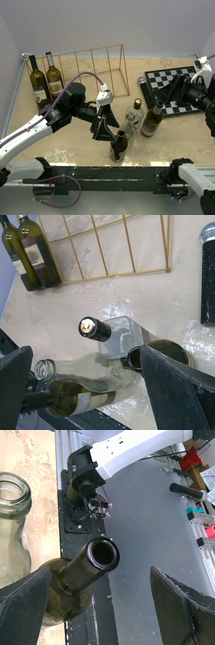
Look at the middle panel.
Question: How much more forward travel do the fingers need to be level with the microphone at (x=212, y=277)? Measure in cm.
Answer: 27.0

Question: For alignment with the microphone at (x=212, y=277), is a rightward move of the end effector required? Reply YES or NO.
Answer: YES.

